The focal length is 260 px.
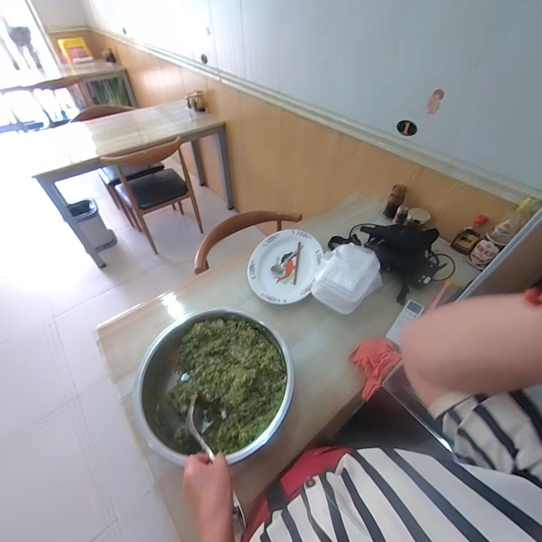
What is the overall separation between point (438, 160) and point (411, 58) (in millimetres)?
425

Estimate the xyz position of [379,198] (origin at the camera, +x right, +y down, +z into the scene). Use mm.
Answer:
(535, -357, 1306)

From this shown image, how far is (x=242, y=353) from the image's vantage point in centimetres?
65.4

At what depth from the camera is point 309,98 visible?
133.6cm

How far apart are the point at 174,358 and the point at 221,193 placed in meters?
2.172

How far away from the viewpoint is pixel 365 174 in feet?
4.294

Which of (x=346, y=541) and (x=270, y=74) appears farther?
(x=270, y=74)

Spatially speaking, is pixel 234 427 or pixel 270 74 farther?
pixel 270 74

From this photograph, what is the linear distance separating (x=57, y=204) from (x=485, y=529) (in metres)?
2.174

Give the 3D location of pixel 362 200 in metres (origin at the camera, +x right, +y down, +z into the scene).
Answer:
(0.480, -0.366, 1.378)

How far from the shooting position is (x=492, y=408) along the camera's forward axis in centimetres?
21.1

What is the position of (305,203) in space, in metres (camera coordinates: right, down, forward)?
(0.235, -0.454, 1.770)

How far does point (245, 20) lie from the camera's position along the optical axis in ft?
4.543

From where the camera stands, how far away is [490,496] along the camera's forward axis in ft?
0.618

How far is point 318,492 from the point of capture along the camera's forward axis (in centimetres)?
28.8

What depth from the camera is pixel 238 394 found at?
60.3cm

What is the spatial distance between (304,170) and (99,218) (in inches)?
64.24

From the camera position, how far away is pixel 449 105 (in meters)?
0.844

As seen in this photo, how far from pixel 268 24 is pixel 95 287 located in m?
1.880

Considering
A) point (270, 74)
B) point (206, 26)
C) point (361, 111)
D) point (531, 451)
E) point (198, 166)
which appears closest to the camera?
point (531, 451)

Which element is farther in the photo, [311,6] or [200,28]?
[200,28]

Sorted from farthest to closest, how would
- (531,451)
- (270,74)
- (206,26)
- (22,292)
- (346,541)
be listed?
(22,292) > (206,26) > (270,74) > (346,541) > (531,451)

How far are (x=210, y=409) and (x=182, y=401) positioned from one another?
0.076m
